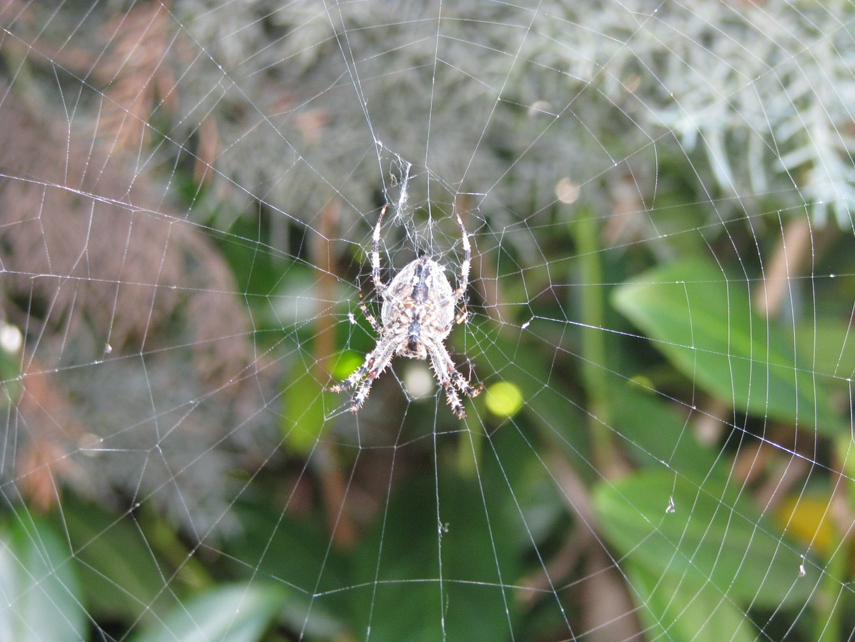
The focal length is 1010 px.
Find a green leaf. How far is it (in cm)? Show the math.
Pixel: (726, 342)
Edges: (638, 277), (847, 430)
Apparent size = √((847 - 638)² + (430 - 277)²) = 259 px
True size ≈ 8.8 cm
Distance = focal length × true size / apparent size = 1010 × 8.8 / 259 = 34.3 cm
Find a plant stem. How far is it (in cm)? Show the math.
Pixel: (593, 339)
Edges: (583, 210), (604, 473)
Apparent size = √((604 - 583)² + (473 - 210)²) = 264 px
True size ≈ 9.7 cm
Distance = focal length × true size / apparent size = 1010 × 9.7 / 264 = 37.1 cm
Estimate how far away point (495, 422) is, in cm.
39.4
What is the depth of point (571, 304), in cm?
38.9
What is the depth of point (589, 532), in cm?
38.3
